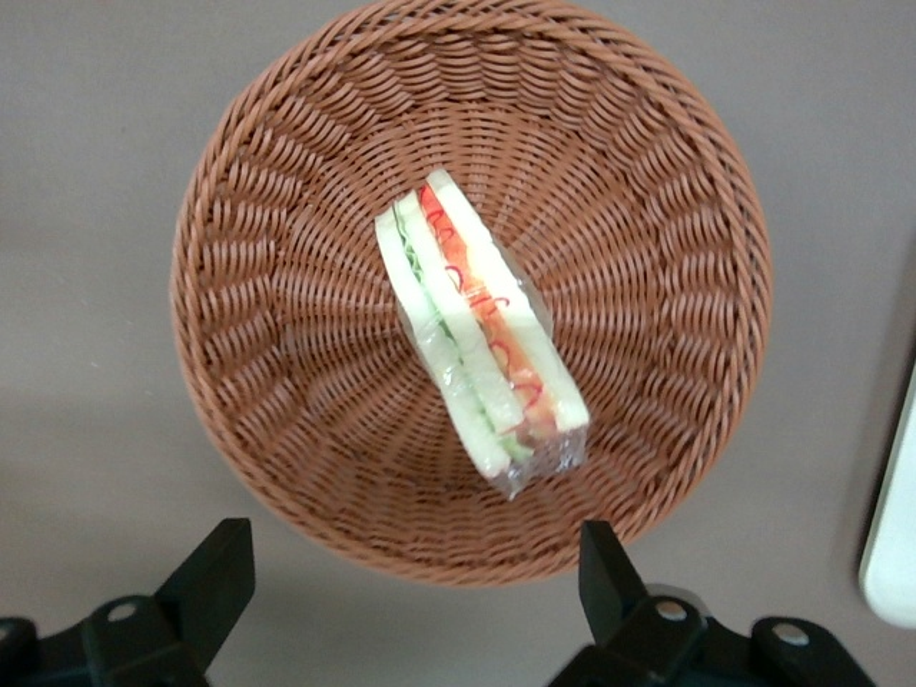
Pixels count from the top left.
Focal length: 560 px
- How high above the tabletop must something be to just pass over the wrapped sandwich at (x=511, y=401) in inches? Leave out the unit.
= 5.2
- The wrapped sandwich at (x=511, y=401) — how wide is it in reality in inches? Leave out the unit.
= 2.0
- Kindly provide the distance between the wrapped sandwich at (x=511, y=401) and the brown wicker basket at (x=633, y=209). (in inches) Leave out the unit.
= 5.8
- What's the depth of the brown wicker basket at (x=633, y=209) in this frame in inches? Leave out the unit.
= 11.7
